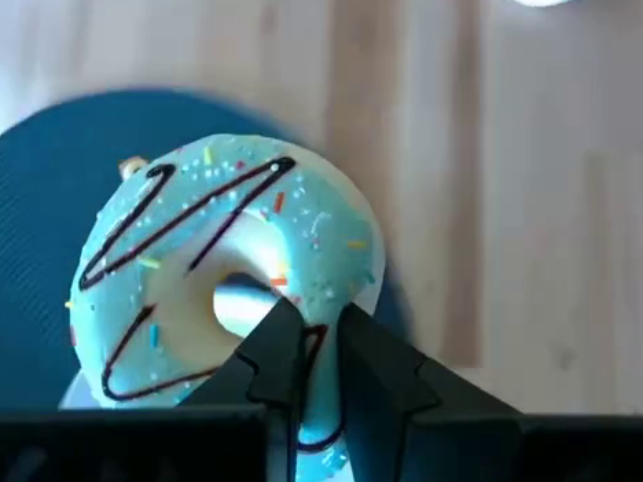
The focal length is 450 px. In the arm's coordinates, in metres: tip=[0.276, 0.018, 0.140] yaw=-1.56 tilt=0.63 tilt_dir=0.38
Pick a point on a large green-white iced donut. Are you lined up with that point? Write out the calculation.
Large green-white iced donut: at (220, 269)
Where the gripper would land if lowered straight down: (372, 339)
Offset right in the image ~ -0.025 m
Offset up in the image ~ 0.013 m
Image right, in the arm's axes = (cos(yaw), sin(yaw)) = (cos(-1.56), sin(-1.56)) = (0.011, -1.000)
Image up, in the arm's axes = (-sin(yaw), cos(yaw)) = (1.000, 0.011)
Move = offset right * image right + offset up * image up = -0.025 * (0.011, -1.000) + 0.013 * (1.000, 0.011) = (0.013, 0.025) m
New position = tip + move = (0.276, 0.018) + (0.013, 0.025) = (0.289, 0.043) m
Length of the move = sqrt(0.013**2 + 0.025**2) = 0.028 m
Lined up (within 0.02 m)? 0.028 >= 0.02, so no
